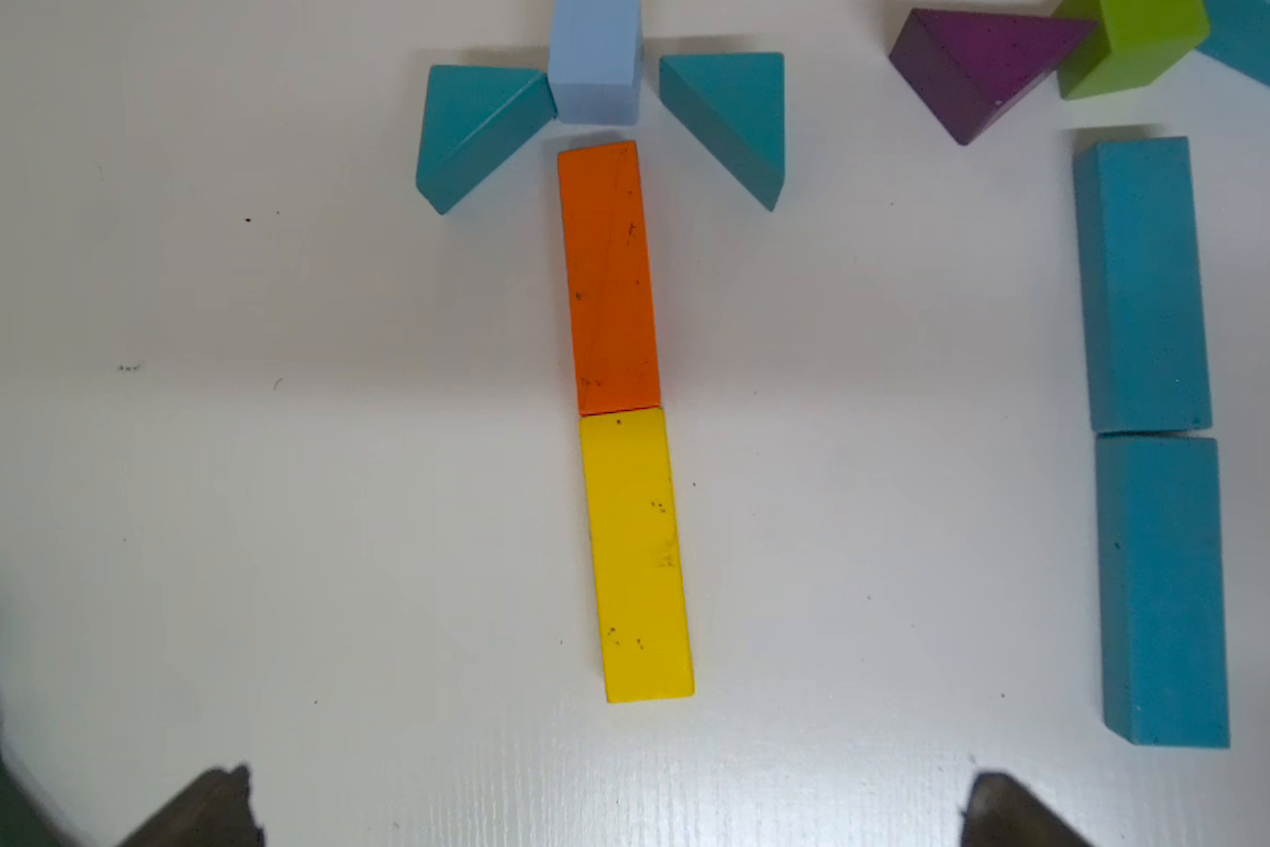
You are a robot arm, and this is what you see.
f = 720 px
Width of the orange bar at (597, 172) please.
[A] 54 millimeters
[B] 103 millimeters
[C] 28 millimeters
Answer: C
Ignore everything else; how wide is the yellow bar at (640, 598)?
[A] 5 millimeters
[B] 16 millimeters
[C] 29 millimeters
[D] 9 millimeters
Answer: C
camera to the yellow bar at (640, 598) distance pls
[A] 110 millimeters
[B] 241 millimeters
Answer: B
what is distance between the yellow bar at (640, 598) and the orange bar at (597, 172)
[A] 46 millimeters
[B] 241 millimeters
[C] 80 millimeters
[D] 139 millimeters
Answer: D
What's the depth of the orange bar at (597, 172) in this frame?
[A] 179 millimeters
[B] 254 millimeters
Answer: B
